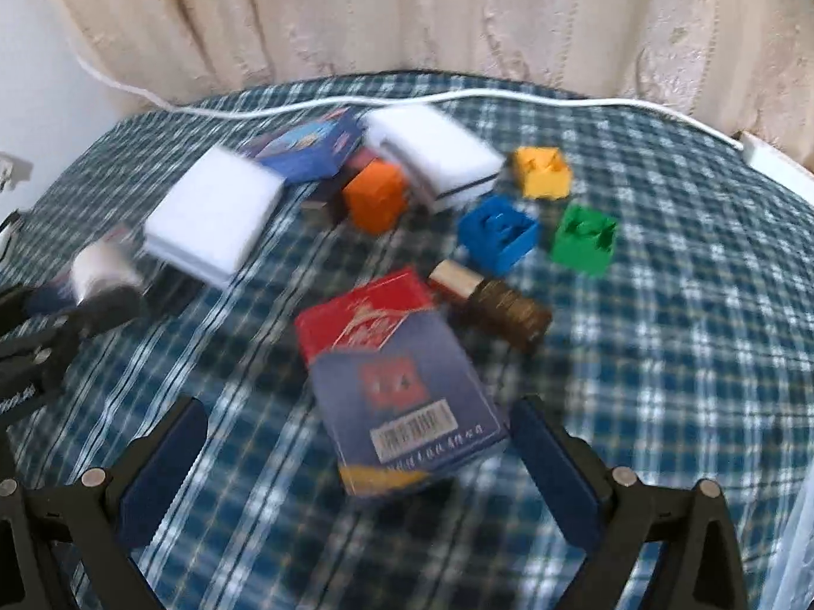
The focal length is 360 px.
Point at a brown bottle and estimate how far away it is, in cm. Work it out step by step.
Pixel: (498, 307)
Edge pixels: (475, 324), (502, 280)
Apparent size = sqrt((502 - 475)^2 + (324 - 280)^2) = 52 px
True size ≈ 2.3 cm
Depth = focal length * true size / apparent size = 360 * 2.3 / 52 = 15.9 cm
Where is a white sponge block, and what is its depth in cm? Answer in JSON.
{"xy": [205, 228], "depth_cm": 18.7}
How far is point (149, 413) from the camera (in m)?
0.162
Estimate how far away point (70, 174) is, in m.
0.450
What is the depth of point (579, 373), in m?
0.137
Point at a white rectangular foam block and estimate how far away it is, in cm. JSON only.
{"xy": [448, 166], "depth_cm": 19.4}
